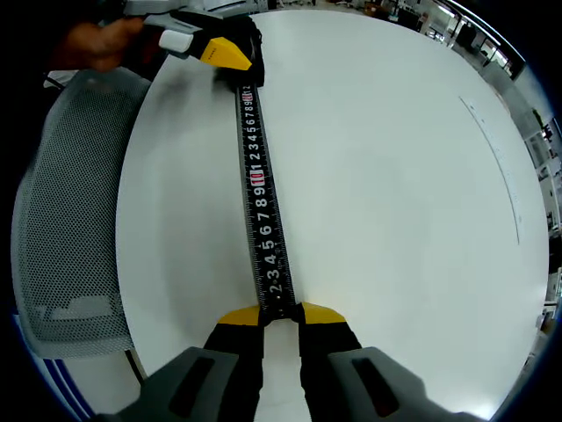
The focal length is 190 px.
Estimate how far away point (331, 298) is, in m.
0.126
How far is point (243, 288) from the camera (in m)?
0.130
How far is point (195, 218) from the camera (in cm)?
14.5
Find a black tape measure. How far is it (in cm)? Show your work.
Position in the image: (266, 241)
Edge pixels: (245, 205), (276, 199)
Size in the image = sqrt((276 - 245)**2 + (205 - 199)**2) = 32 px
Physical size ~ 2.2 cm
Distance from the camera = focal length * physical size / size in the image = 190 * 2.2 / 32 = 13.1 cm
